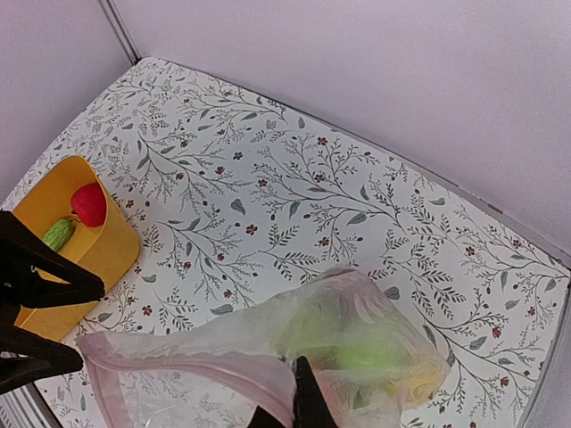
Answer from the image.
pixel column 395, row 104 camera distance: 0.42 m.
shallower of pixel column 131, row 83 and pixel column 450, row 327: Pixel column 450, row 327.
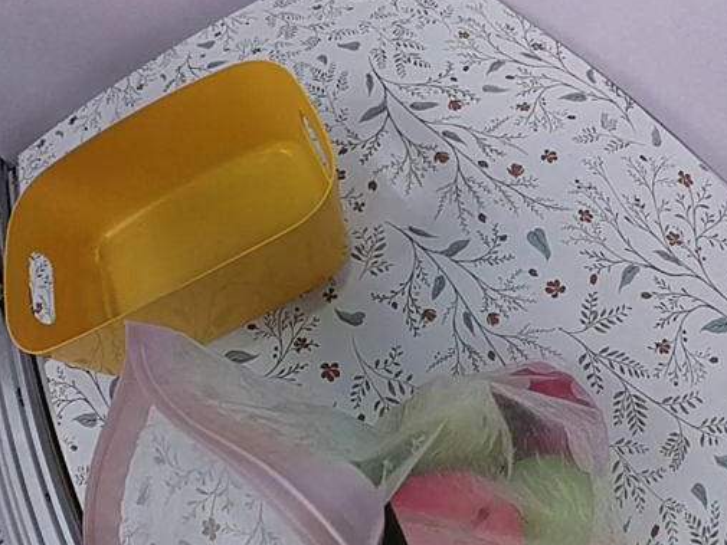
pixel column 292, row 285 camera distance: 0.40 m.
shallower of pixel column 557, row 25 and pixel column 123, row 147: Pixel column 123, row 147.
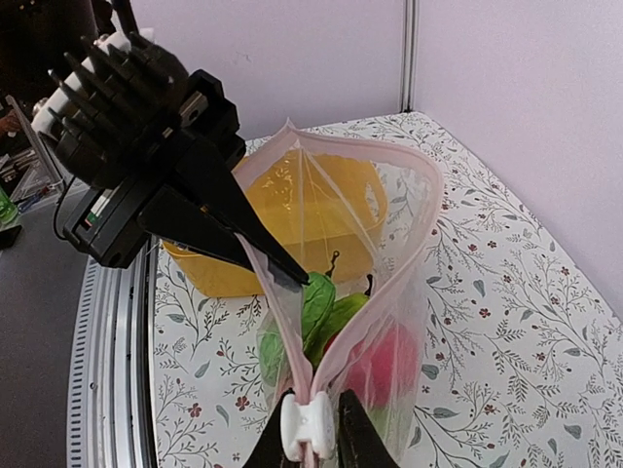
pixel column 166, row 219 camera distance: 0.13 m.
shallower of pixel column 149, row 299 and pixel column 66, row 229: Pixel column 66, row 229.
